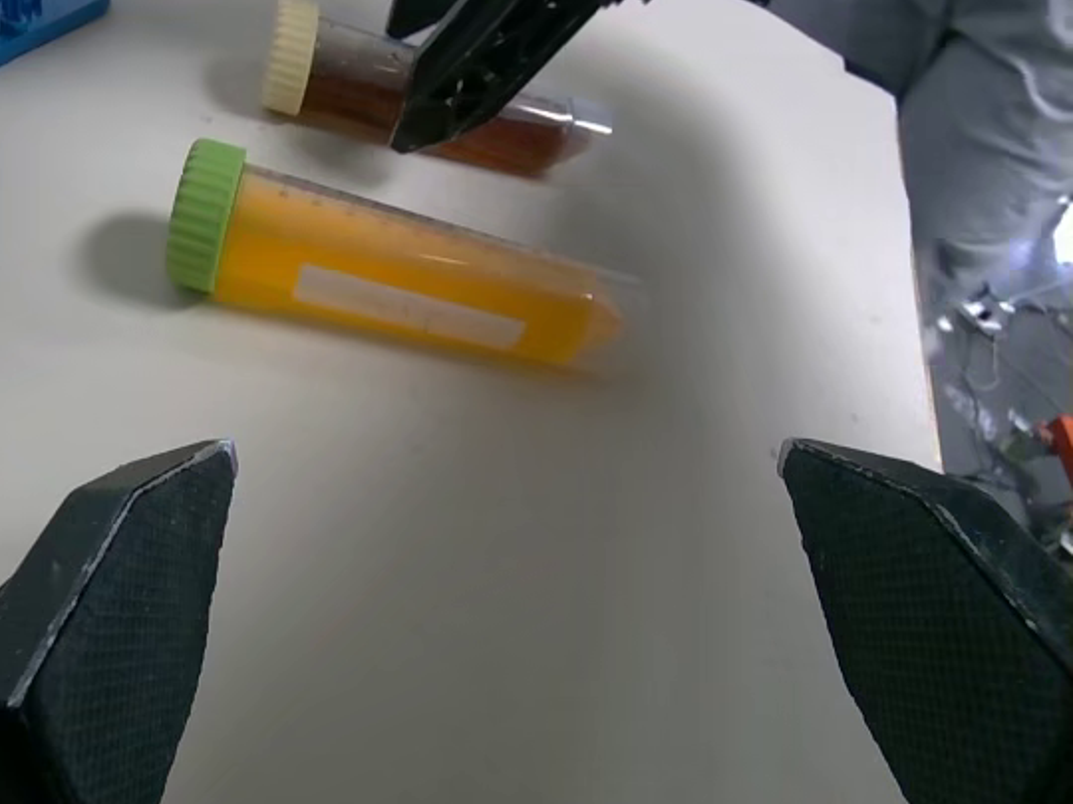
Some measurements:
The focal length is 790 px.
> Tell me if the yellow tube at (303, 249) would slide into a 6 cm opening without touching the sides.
yes
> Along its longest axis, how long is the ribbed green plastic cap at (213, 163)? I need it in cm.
Maybe 3.4 cm.
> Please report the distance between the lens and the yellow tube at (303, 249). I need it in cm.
Close to 18.0 cm.
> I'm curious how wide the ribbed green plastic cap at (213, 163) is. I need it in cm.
The ribbed green plastic cap at (213, 163): about 1.2 cm.
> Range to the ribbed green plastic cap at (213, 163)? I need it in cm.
Its depth is about 17.5 cm.
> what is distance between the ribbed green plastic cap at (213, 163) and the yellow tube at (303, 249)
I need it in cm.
About 2.7 cm.
